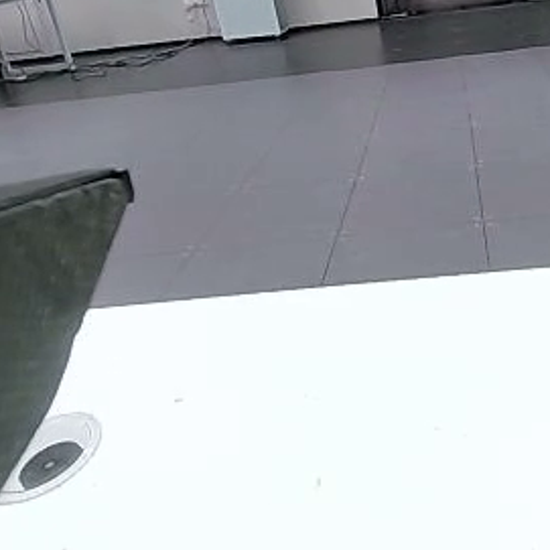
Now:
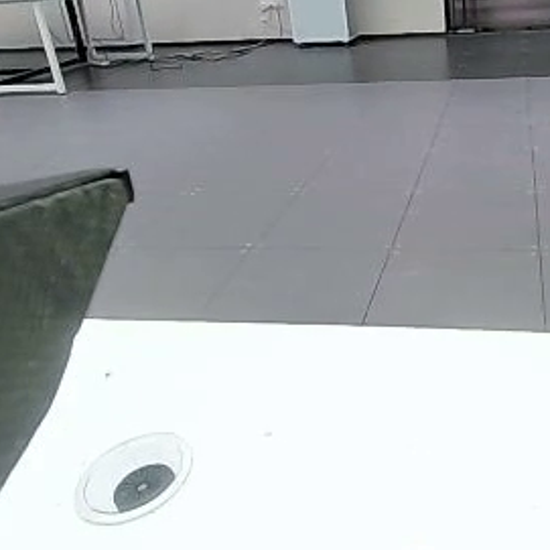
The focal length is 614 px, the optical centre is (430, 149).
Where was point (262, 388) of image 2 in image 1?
[176, 359]
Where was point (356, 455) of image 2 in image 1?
[270, 407]
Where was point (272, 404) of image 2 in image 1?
[187, 373]
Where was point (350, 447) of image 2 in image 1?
[264, 401]
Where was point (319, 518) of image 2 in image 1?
[233, 469]
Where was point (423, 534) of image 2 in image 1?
[335, 468]
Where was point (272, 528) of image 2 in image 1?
[186, 484]
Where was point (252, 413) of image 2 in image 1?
[166, 383]
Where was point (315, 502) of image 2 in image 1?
[229, 455]
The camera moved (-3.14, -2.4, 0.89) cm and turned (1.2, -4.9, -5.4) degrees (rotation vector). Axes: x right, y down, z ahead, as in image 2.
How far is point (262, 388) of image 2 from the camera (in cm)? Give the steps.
Same point in image 1: (176, 359)
Lens distortion: small
With the camera's turn undone = (176, 359) rotated by (-1.2, 4.9, 5.4) degrees = (215, 345)
Parallax in x = 215 - 262 = -47 px
Pixels from centre = 215 - 430 = -215 px
Depth = (focal length * move right - pixels from centre * move ahead) / parallax = (614 * (-3.14) - (-215) * 0.89) / (-47) = (-1927.96 - (-191.35)) / (-47) = -1736.61 / (-47) = 36.9 cm
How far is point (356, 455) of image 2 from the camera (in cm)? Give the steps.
Same point in image 1: (270, 407)
Lens distortion: small
With the camera's turn undone = (270, 407) rotated by (-1.2, 4.9, 5.4) degrees = (300, 403)
Parallax in x = 300 - 356 = -56 px
Pixels from centre = 300 - 430 = -130 px
Depth = (focal length * move right - pixels from centre * move ahead) / parallax = (614 * (-3.14) - (-130) * 0.89) / (-56) = (-1927.96 - (-115.7)) / (-56) = -1812.26 / (-56) = 32.4 cm
